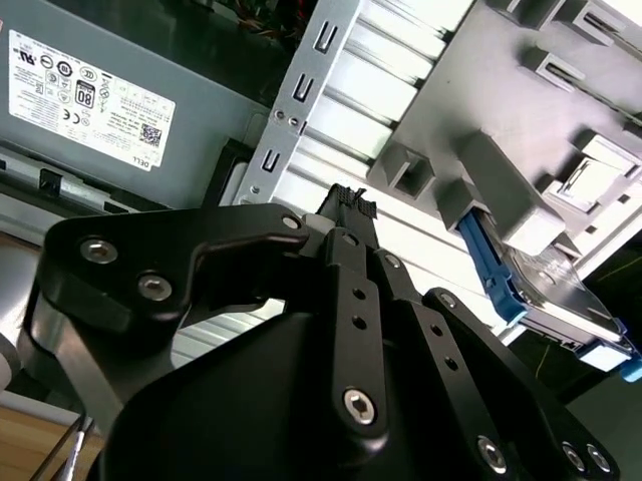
pixel (569, 21) camera distance: 27.6 cm.
depth at pixel (581, 364): 164.7 cm.
larger camera distance pixel (148, 262) or pixel (494, 47): Pixel (494, 47).
pixel (567, 143) camera distance: 34.2 cm.
distance between pixel (39, 416) and pixel (148, 262): 72.3 cm.
3D dist pixel (581, 364) to pixel (567, 143): 169.0 cm.
distance from camera to pixel (587, 111): 32.6 cm.
sensor-to-pixel (39, 416) distance: 61.1 cm.
